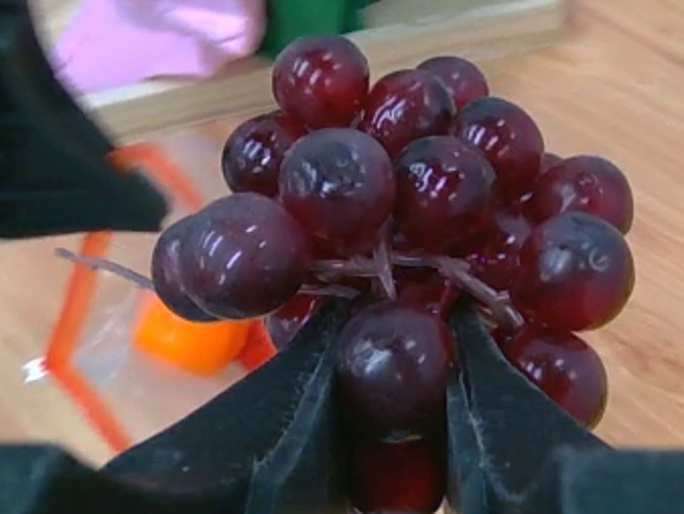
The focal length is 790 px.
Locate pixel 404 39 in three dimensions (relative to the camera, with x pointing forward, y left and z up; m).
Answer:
(0.607, -0.050, 0.170)

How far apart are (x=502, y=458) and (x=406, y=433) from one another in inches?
1.37

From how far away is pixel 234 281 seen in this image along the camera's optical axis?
11.5cm

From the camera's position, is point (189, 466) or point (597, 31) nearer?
point (189, 466)

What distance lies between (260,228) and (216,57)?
49.6cm

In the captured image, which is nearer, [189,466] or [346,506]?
[189,466]

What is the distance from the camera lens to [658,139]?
57.5 centimetres

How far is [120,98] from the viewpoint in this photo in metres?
0.64

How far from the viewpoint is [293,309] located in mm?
136

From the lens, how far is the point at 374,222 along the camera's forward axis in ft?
0.39

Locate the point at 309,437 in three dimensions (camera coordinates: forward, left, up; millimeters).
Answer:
(84, 3, -19)

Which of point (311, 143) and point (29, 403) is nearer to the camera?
point (311, 143)

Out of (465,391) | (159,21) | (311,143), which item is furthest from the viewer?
(159,21)

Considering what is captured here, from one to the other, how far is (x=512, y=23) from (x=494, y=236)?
517mm

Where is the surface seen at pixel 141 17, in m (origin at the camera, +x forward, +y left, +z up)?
(0.480, 0.119, 0.144)

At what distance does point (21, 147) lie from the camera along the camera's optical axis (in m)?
0.33

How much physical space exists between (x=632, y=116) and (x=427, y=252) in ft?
1.70

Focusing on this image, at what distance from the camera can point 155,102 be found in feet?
2.13

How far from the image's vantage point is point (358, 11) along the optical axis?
0.65 meters

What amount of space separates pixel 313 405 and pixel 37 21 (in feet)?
0.93

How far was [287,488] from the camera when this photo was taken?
6.8cm

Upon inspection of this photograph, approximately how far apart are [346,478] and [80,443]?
0.53m

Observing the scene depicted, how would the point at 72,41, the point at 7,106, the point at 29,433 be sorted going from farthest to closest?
the point at 72,41 → the point at 29,433 → the point at 7,106
